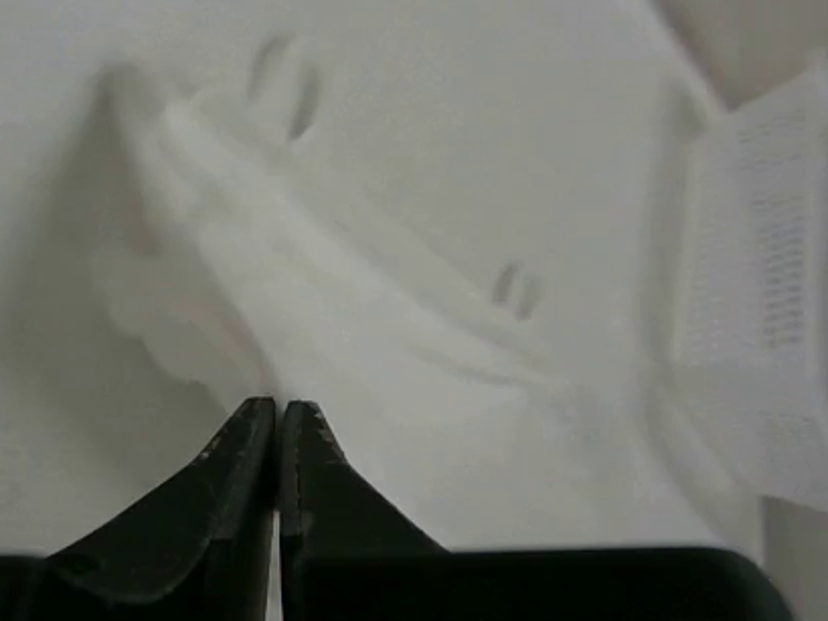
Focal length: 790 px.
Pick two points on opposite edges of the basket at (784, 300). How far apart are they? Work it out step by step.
True size ≈ 34.1 cm
Edges: (771, 89), (785, 500)
Apparent size = √((785 − 771)² + (500 − 89)²) = 411 px
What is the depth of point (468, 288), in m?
0.405
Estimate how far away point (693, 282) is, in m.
0.612
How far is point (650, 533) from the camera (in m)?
0.534
